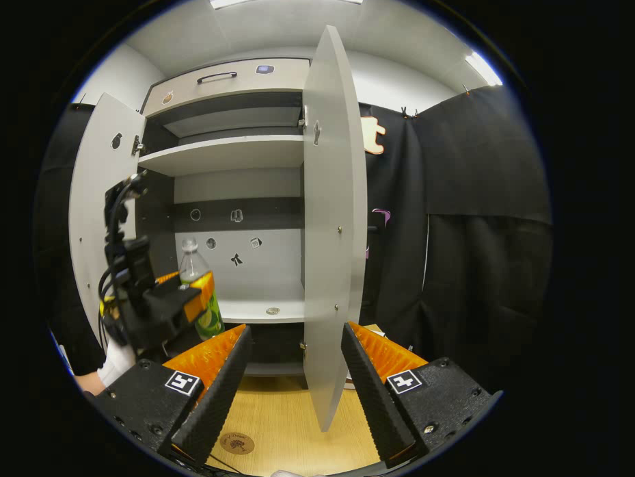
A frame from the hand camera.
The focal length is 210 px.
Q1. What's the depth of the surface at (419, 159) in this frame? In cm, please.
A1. 117.3 cm

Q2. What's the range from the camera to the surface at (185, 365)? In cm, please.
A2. 7.1 cm

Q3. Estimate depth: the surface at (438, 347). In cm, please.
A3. 95.2 cm

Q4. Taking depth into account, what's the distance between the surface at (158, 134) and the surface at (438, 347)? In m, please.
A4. 1.875 m

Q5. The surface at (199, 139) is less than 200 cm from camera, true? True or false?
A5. true

